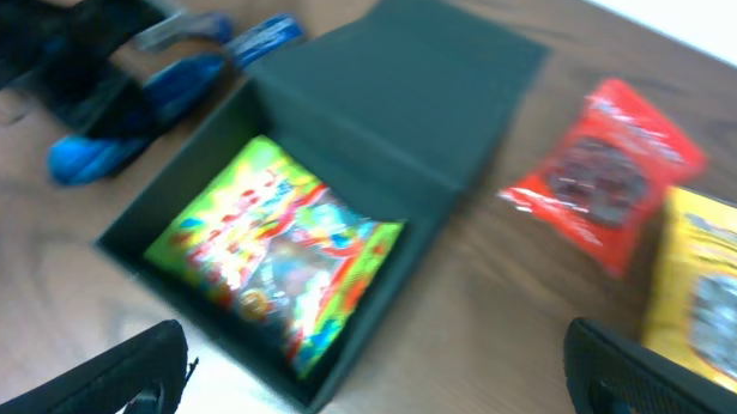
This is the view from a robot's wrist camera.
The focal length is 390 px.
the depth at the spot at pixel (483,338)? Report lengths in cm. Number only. 32.1
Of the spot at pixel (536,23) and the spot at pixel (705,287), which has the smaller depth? spot at pixel (705,287)
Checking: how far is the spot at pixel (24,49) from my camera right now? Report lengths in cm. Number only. 24.7
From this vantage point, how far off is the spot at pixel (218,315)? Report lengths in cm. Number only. 31.6
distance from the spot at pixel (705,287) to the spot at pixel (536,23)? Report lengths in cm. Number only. 31.3
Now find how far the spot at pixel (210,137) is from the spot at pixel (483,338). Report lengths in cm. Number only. 28.0
